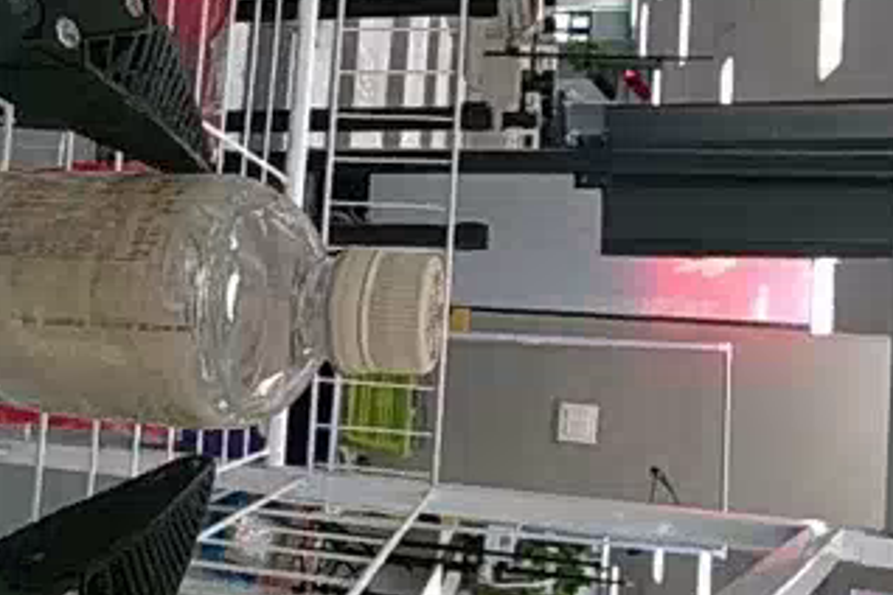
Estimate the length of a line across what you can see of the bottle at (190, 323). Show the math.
Real size ≈ 5.7 cm
Edges: (189, 425), (192, 178)
Size in pixels = √((192 − 189)² + (425 − 178)²) = 247 px
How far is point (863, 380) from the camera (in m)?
1.78
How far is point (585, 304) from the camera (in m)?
1.98
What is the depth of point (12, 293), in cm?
13.1
